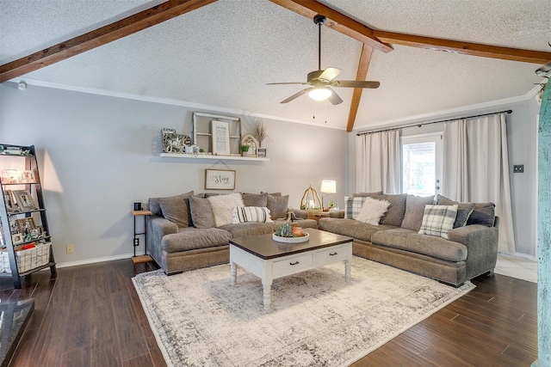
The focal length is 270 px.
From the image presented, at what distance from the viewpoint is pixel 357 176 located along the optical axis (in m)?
6.65

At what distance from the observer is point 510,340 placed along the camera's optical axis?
2076 mm

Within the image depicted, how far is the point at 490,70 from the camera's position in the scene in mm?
3912

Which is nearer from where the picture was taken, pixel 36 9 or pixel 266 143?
pixel 36 9

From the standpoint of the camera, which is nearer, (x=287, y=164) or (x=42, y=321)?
(x=42, y=321)

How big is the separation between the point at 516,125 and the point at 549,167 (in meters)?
4.88

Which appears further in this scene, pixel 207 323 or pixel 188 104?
pixel 188 104

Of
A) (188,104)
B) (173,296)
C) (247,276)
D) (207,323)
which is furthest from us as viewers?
(188,104)

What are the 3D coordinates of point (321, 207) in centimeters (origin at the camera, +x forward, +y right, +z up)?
(565, 95, -50)

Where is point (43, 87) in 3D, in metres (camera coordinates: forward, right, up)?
(3.62, -3.07, 1.28)

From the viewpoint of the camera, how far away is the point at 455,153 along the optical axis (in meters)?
4.94

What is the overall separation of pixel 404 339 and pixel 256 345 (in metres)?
1.13

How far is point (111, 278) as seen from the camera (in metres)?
3.31

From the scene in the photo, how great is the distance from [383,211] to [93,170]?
4.44 meters

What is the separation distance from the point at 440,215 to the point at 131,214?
4.45m

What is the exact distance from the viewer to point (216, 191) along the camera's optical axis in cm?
501

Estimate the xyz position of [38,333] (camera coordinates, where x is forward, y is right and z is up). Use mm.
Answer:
(2148, -1867, -1179)

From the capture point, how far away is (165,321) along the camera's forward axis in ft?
7.55

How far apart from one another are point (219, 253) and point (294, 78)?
9.70 ft

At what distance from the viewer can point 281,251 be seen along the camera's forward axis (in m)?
2.65

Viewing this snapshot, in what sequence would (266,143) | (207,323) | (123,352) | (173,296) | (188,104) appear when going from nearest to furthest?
(123,352), (207,323), (173,296), (188,104), (266,143)

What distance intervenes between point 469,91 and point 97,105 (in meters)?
5.78

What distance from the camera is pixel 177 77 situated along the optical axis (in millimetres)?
4027
